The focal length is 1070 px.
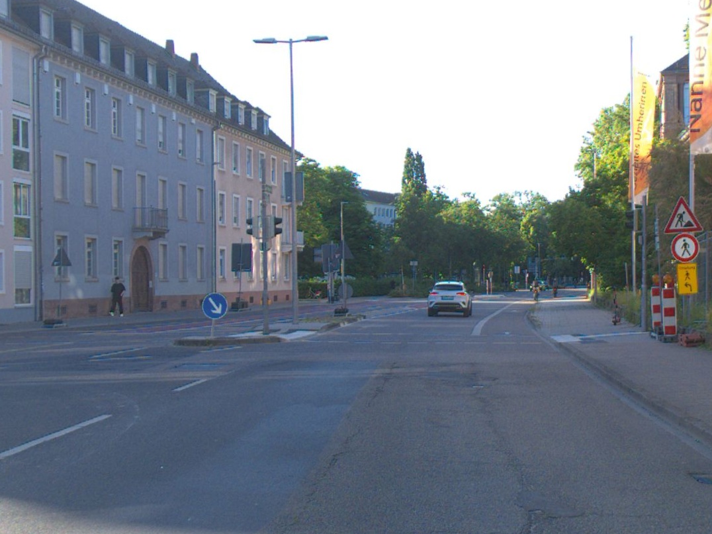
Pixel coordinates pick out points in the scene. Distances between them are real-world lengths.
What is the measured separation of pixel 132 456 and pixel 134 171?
48.5m

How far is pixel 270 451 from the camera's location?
9687 mm

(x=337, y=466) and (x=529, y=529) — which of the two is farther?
(x=337, y=466)

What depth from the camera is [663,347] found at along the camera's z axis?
21054 mm

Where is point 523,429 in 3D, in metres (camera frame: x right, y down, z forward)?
(1.77, 1.63, 11.17)

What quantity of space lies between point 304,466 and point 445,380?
316 inches

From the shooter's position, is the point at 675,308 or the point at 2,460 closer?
the point at 2,460

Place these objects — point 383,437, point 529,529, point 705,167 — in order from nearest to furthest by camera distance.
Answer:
1. point 529,529
2. point 383,437
3. point 705,167

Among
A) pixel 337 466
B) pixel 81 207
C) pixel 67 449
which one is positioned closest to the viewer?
pixel 337 466

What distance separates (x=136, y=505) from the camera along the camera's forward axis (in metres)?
7.36

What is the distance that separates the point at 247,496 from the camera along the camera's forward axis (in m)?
7.63

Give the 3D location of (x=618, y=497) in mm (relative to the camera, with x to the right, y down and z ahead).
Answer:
(1930, 1615, 7733)

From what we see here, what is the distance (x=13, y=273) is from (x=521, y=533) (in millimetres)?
40905

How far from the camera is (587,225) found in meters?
51.7

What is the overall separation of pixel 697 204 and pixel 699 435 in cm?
1735

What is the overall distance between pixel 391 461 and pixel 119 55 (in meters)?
51.1

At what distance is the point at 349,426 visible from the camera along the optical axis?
11267mm

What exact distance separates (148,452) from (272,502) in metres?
2.55

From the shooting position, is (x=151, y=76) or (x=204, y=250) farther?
(x=204, y=250)

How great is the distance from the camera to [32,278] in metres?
46.3

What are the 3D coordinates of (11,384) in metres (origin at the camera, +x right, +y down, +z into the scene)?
(-5.10, 1.67, 16.25)

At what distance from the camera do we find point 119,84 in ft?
179

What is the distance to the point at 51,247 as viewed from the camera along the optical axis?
47814 millimetres
